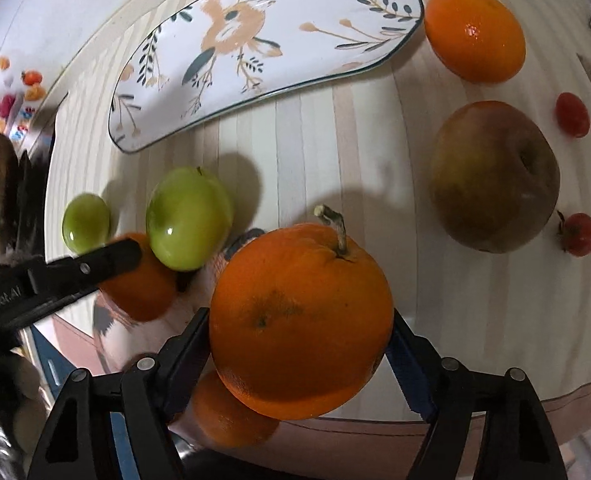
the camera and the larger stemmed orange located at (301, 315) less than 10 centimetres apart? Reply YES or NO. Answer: YES
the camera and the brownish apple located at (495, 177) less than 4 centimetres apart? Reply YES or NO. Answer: NO
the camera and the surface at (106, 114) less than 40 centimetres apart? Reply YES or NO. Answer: YES
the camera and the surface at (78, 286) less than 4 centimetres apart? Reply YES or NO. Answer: NO
